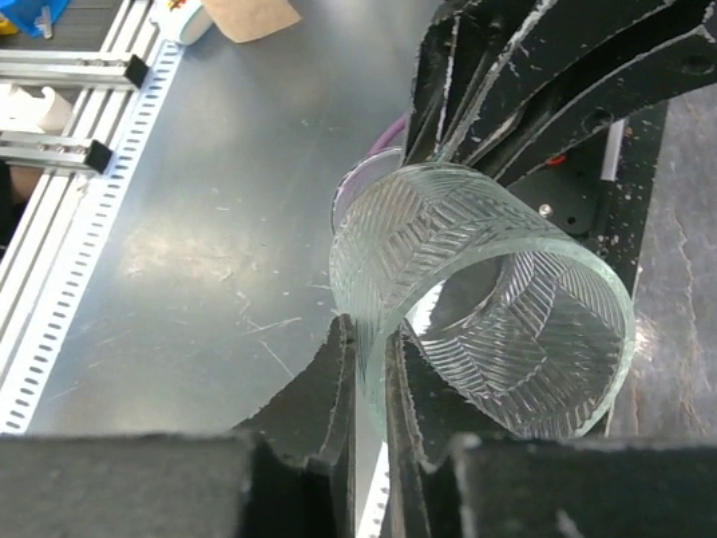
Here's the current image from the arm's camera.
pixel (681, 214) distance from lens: 0.419 meters
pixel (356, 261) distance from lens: 0.153 meters
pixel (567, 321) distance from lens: 0.158 meters
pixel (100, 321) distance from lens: 0.560 meters
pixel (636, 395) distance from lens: 0.392 meters
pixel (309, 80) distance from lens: 0.573 meters
